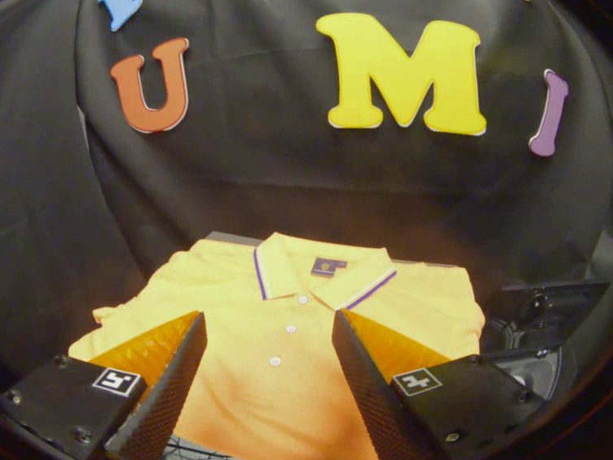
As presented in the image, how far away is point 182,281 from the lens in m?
0.26

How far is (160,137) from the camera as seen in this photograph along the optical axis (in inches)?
26.00

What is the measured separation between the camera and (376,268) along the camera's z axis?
27.7 centimetres

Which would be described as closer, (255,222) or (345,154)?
(345,154)

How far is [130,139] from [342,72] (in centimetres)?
69.8

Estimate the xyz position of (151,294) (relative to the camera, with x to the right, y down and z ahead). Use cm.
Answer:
(-16.5, 8.4, 24.0)

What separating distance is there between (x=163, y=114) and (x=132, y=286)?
0.82 metres

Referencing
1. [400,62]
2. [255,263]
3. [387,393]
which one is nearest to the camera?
[387,393]

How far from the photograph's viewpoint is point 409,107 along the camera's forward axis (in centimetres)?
46.8

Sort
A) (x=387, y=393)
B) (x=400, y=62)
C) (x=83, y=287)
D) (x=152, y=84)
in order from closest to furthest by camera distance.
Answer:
(x=387, y=393) < (x=400, y=62) < (x=152, y=84) < (x=83, y=287)

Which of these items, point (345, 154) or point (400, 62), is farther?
point (345, 154)

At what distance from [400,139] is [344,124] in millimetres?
138

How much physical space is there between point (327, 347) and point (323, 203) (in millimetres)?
534

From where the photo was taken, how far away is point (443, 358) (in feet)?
0.29

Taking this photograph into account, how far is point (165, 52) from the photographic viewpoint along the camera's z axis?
0.47 m

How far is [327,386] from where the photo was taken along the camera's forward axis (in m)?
0.16

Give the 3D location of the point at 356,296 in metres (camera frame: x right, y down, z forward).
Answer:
(0.051, 0.076, 0.249)

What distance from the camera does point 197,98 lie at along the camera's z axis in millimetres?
561

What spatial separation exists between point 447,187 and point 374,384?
63.9 cm

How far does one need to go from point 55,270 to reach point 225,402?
0.87 meters

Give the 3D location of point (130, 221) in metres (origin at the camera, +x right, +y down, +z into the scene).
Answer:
(-0.698, -0.027, 0.876)

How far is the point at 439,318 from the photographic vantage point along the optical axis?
218 millimetres

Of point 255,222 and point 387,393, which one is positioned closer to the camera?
point 387,393
